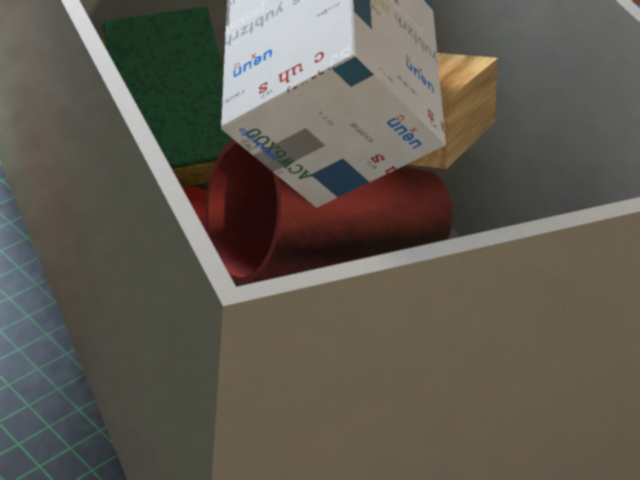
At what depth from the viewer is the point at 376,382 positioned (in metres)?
0.50

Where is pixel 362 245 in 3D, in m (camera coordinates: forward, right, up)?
(0.608, 0.020, -0.003)

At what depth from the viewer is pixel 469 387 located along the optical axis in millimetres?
526

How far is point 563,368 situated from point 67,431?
26.8 cm

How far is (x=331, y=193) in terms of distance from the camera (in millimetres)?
576

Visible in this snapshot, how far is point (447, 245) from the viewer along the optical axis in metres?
0.47

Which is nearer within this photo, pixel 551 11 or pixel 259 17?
pixel 259 17

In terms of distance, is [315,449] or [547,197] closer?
[315,449]

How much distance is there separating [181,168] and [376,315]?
0.27 metres

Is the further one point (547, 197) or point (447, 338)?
point (547, 197)

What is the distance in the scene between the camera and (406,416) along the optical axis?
521 mm

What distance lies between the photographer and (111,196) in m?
0.56

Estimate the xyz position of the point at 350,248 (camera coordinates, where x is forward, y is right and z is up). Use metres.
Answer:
(0.604, 0.014, -0.004)

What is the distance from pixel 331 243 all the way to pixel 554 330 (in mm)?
119

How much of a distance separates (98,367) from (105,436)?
0.04 m

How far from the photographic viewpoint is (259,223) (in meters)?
0.64

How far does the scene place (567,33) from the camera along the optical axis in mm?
662

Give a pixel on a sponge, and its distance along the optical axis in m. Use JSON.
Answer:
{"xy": [174, 85], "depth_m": 0.726}
